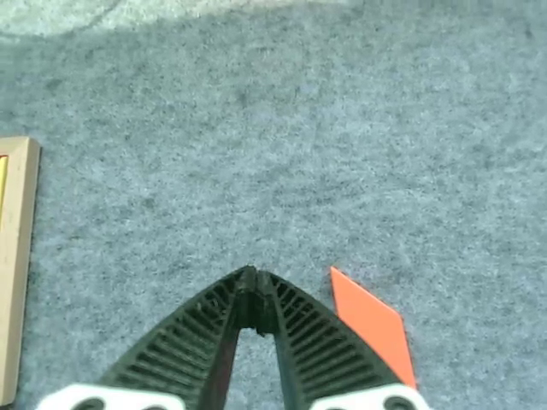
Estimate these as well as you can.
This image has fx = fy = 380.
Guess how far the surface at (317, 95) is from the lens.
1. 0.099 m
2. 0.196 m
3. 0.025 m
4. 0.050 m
2.
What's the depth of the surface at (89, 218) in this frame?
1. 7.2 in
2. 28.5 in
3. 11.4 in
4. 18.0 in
1.
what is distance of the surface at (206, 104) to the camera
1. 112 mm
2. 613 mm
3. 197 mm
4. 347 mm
3.
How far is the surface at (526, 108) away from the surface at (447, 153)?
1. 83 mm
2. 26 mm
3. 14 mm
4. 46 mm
4.
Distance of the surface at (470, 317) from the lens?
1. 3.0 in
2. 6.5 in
2.
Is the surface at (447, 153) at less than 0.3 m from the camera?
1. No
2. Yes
2.
